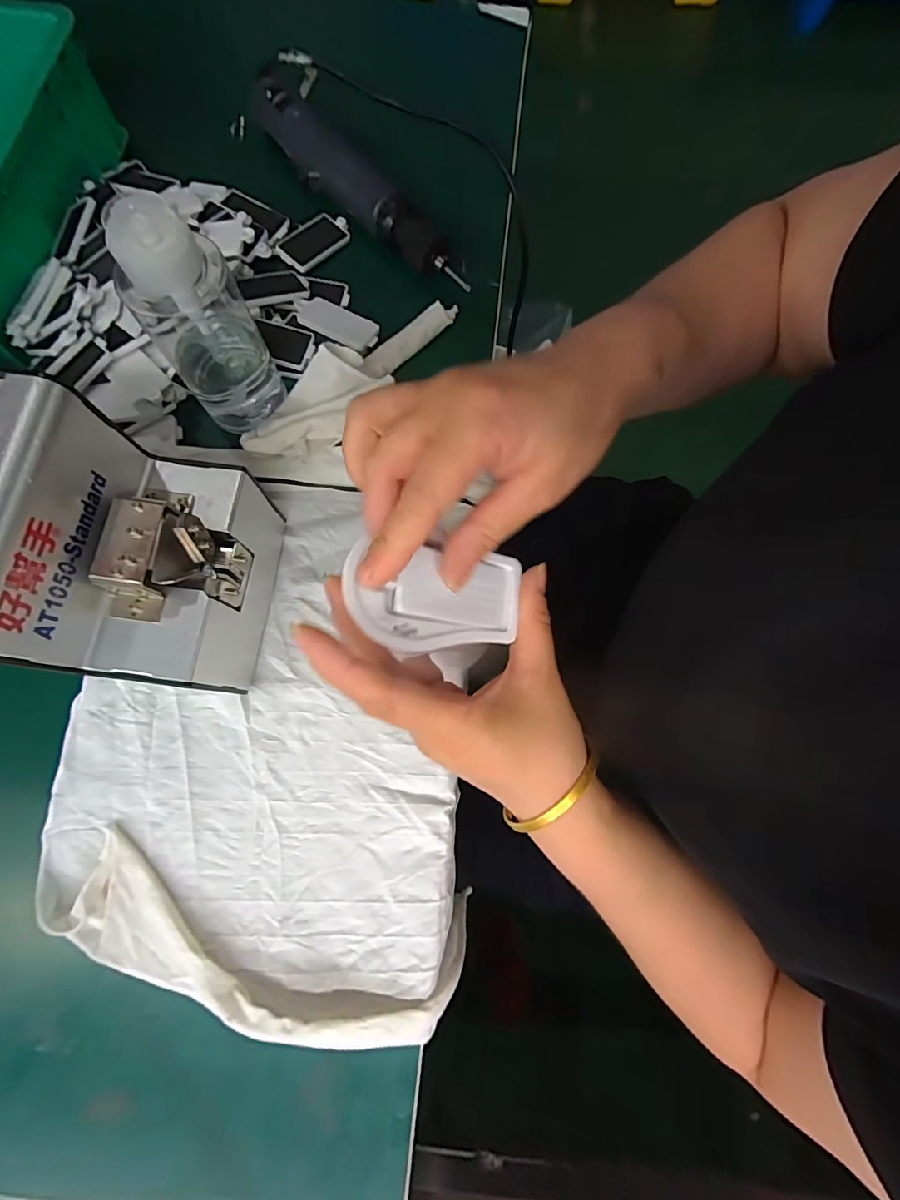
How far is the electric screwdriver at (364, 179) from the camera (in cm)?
39.5
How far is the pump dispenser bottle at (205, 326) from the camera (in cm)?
28.8
